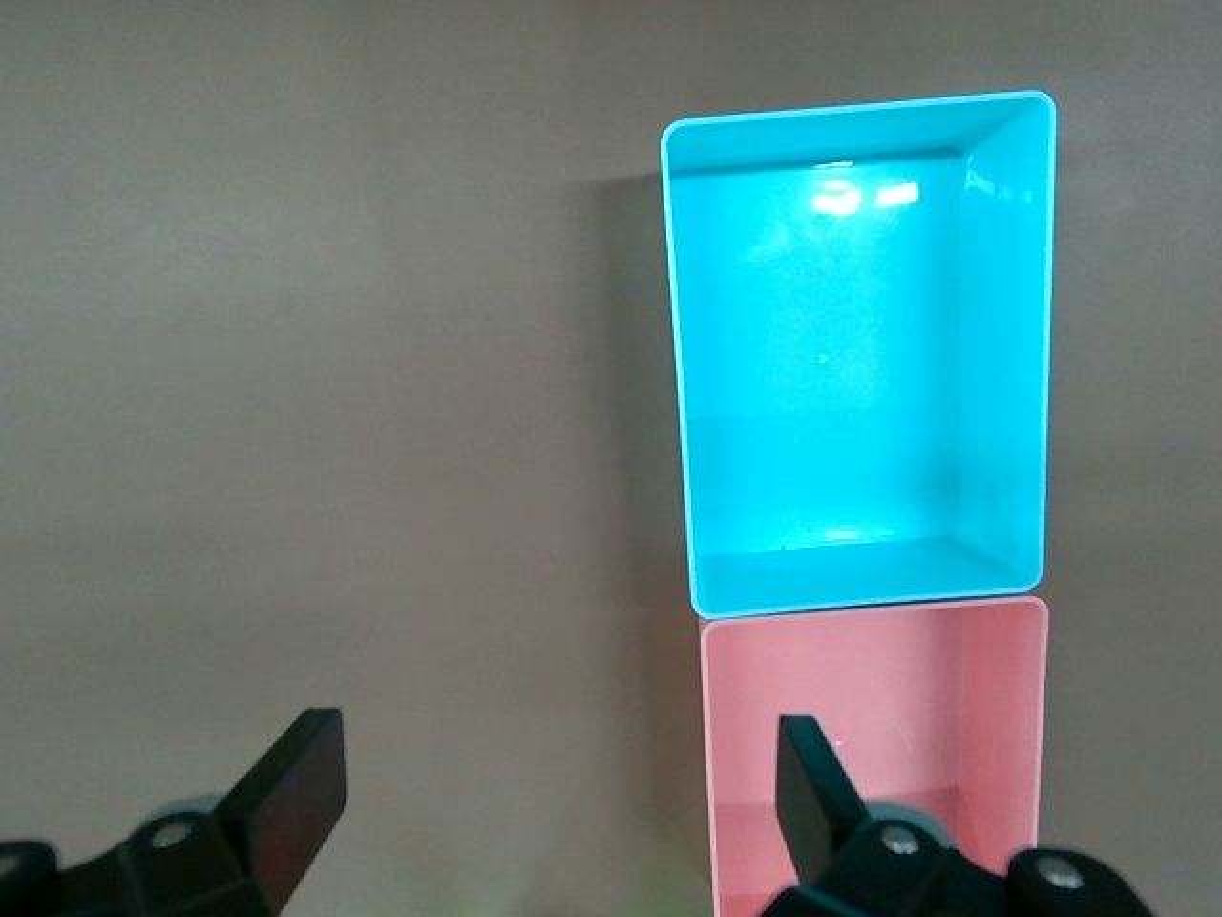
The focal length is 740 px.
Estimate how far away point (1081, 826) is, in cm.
65.1
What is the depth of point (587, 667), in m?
0.620
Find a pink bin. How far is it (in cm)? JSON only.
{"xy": [923, 692], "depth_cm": 62.7}
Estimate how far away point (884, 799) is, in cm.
64.6
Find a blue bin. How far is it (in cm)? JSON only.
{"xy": [863, 247], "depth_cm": 55.9}
